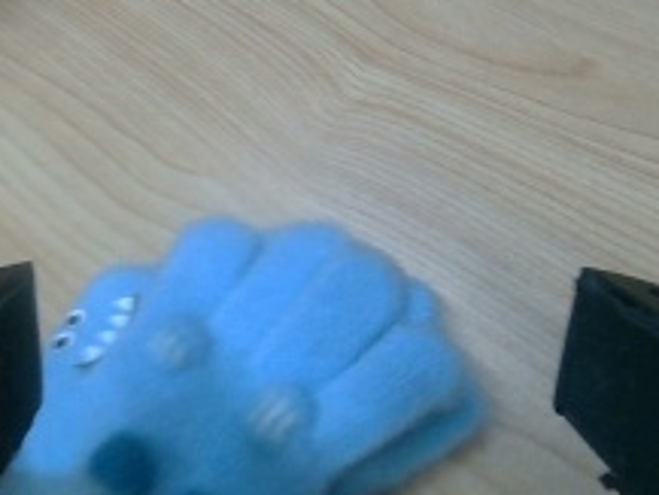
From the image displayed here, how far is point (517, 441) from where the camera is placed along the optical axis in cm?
14.7

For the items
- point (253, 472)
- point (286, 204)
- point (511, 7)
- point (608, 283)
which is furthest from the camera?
point (511, 7)

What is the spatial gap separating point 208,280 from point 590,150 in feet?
0.35

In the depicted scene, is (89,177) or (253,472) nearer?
(253,472)

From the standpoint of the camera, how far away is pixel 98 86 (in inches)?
8.59

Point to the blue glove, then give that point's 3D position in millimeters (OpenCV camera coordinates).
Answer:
(259, 411), at (-15, 34, 136)

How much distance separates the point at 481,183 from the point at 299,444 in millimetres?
88

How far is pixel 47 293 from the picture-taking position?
177 mm

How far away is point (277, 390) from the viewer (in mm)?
140

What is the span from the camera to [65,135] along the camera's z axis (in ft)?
0.68

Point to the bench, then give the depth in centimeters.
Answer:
(532, 77), 20.1 centimeters

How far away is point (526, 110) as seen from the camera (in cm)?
19.5

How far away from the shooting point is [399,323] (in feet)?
0.49

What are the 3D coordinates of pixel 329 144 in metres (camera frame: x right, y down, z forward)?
(-0.001, -0.030, 0.195)

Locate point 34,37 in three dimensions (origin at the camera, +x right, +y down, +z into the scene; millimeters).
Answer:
(-110, -78, 235)

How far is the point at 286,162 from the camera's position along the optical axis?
0.19 m

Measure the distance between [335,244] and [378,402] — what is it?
41mm

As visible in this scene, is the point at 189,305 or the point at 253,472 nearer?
the point at 253,472

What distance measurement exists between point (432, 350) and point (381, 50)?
0.11m
